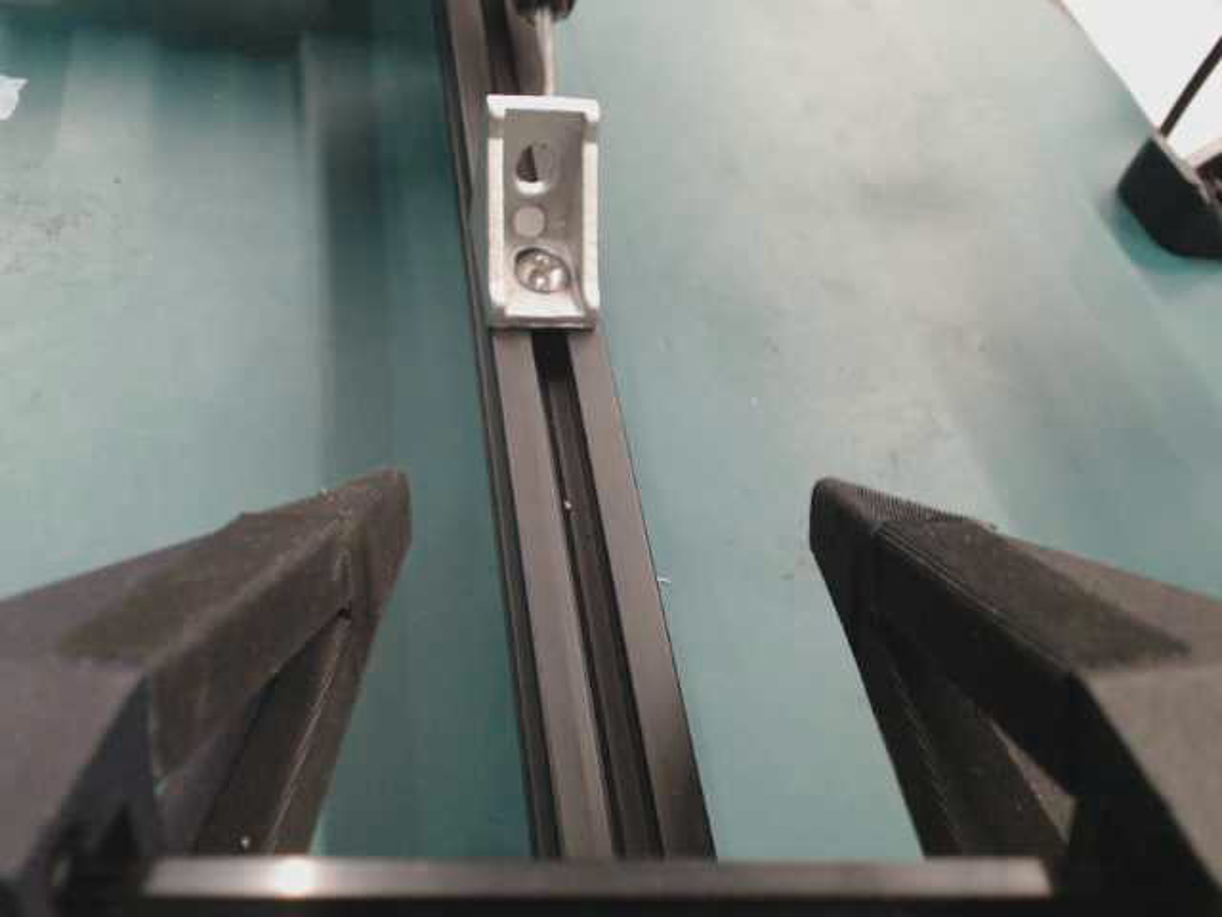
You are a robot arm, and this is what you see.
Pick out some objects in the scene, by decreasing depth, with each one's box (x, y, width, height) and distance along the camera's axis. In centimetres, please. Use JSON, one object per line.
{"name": "black plastic part", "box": [1119, 136, 103, 124], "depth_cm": 31.6}
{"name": "silver metal corner bracket", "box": [485, 96, 115, 233], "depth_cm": 20.8}

